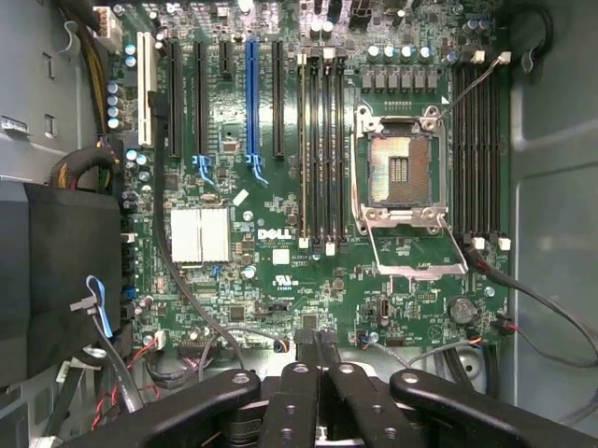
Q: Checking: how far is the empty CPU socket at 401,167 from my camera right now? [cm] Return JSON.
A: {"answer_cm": 29.3}
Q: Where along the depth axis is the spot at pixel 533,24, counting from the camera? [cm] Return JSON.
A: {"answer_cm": 26.7}
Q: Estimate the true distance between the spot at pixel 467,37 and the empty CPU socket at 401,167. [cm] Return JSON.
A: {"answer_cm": 11.8}
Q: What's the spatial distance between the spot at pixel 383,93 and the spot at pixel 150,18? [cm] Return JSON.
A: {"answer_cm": 19.0}
